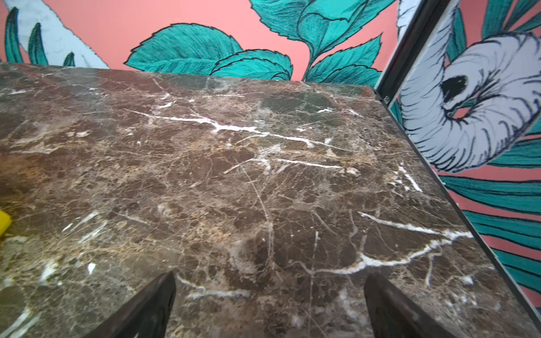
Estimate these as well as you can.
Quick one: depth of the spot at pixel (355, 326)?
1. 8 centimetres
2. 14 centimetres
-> 2
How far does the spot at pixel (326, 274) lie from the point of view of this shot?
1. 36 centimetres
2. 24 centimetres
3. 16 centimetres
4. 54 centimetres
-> 3
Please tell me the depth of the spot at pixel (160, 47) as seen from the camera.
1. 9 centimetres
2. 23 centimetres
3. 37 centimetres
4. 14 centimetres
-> 3
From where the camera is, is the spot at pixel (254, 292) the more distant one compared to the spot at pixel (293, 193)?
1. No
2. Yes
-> 1
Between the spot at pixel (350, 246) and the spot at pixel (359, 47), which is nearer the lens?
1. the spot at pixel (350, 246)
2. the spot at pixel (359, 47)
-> 1
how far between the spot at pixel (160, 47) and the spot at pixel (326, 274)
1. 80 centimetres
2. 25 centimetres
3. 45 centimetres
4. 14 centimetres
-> 3
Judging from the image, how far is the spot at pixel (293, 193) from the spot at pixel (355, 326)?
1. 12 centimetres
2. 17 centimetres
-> 1
